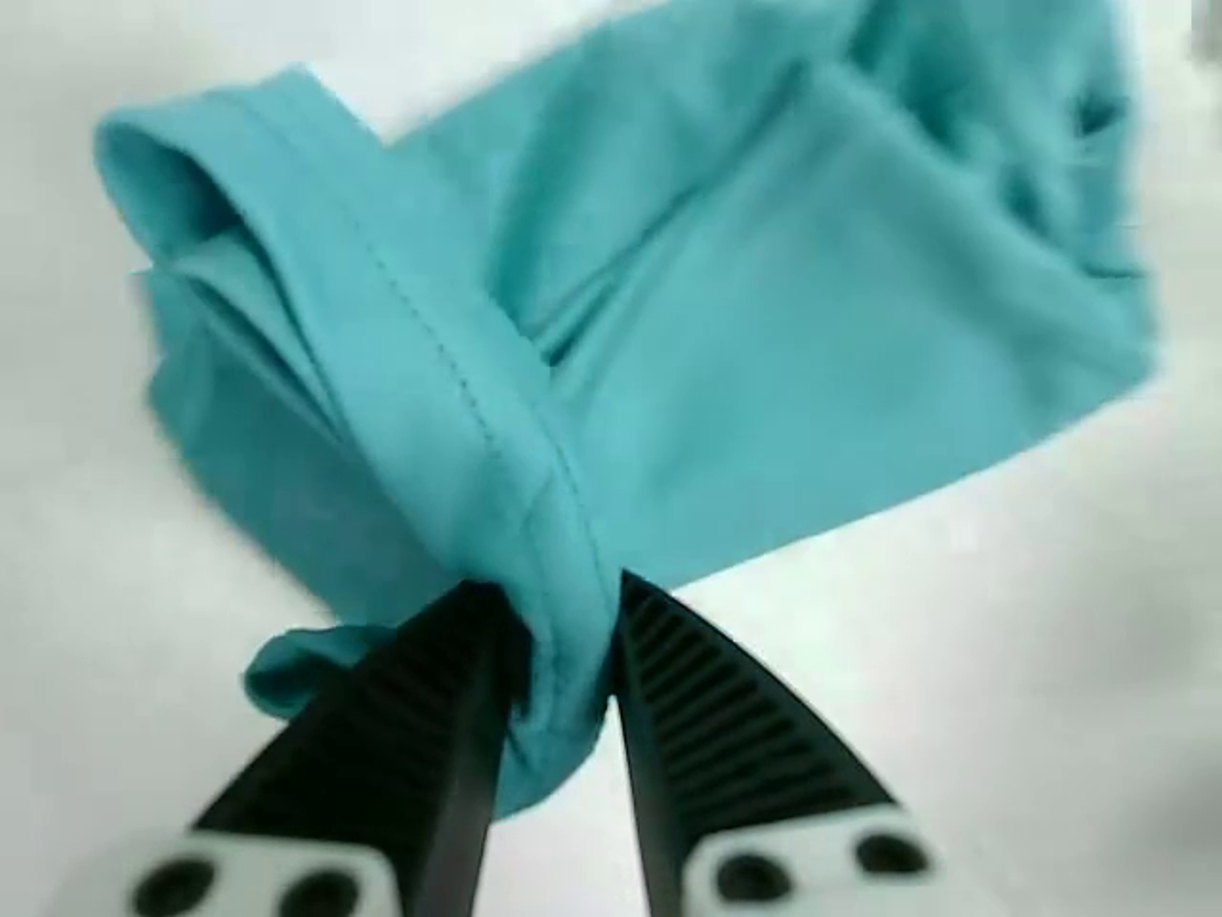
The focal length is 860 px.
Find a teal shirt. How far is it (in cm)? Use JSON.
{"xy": [802, 365], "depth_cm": 20.8}
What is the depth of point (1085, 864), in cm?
25.8
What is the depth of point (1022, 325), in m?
0.201
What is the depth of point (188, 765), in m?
0.253
